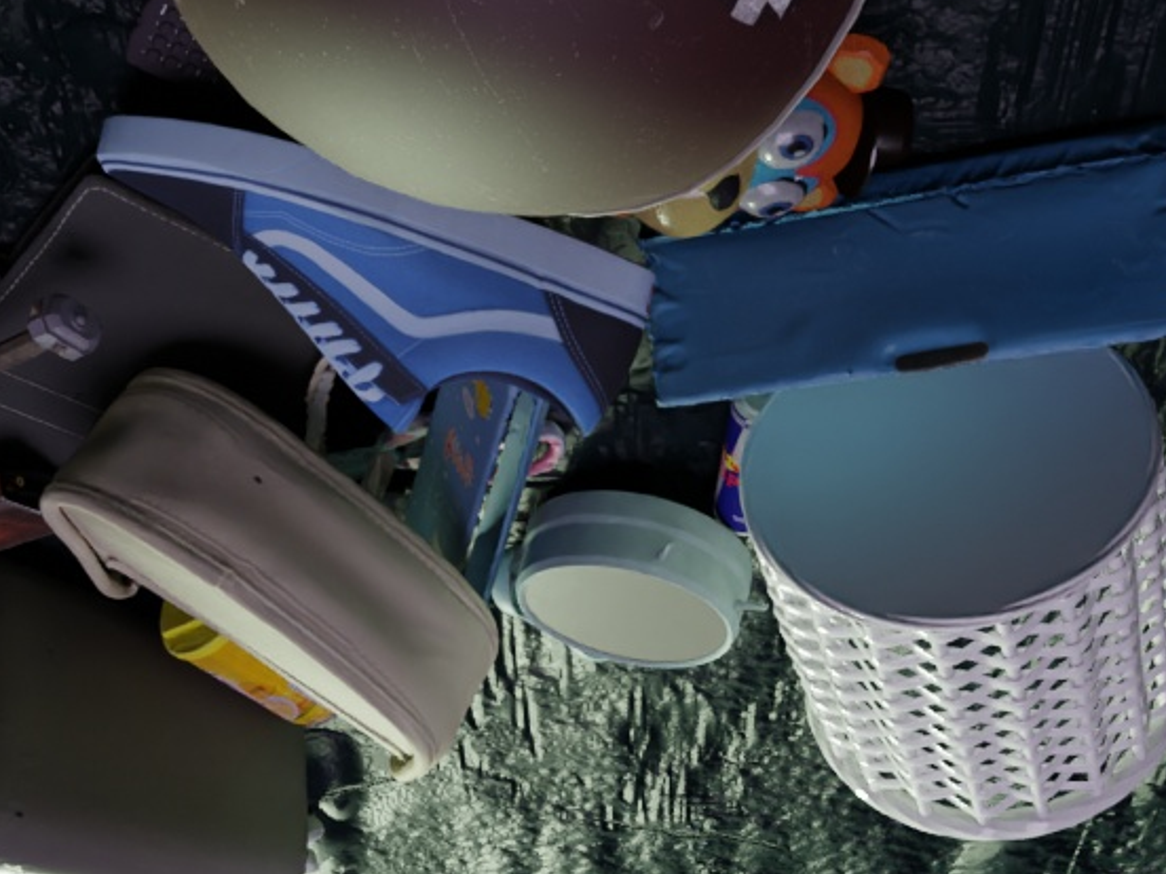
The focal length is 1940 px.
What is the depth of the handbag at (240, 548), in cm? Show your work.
Edge pixels: (83, 441), (480, 689)
Actual span ≈ 22.9 cm
Apparent span = √((480 − 83)² + (689 − 441)²) = 468 px
Depth = focal length × actual span ÷ apparent span = 1940 × 22.9 ÷ 468 = 94.9 cm
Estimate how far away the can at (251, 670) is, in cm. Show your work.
Edge pixels: (159, 621), (328, 721)
Actual span ≈ 10.9 cm
Apparent span = √((328 − 159)² + (721 − 621)²) = 196 px
Depth = focal length × actual span ÷ apparent span = 1940 × 10.9 ÷ 196 = 107.9 cm
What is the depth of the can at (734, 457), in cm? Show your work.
Edge pixels: (758, 395), (737, 534)
Actual span ≈ 7.1 cm
Apparent span = √((758 − 737)² + (534 − 395)²) = 141 px
Depth = focal length × actual span ÷ apparent span = 1940 × 7.1 ÷ 141 = 97.7 cm
